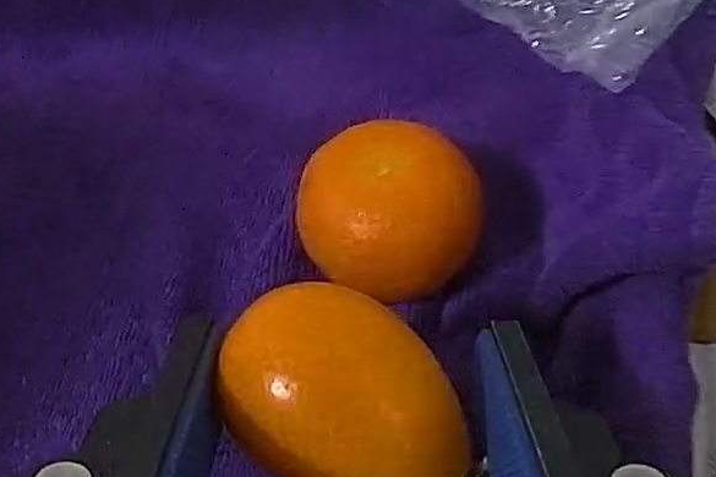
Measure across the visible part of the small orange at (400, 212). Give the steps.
Physical size: about 3.9 cm
Opposite edges: (301, 179), (478, 238)
Size in pixels = sqrt((478 - 301)^2 + (238 - 179)^2) = 187 px
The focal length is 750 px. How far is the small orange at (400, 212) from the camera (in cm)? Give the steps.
Distance from the camera = focal length * physical size / size in pixels = 750 * 3.9 / 187 = 15.6 cm
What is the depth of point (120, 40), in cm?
22.6
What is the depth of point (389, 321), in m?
0.112
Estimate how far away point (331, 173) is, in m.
0.158
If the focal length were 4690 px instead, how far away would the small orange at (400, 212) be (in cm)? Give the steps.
Distance from the camera = focal length * physical size / size in pixels = 4690 * 3.9 / 187 = 97.8 cm
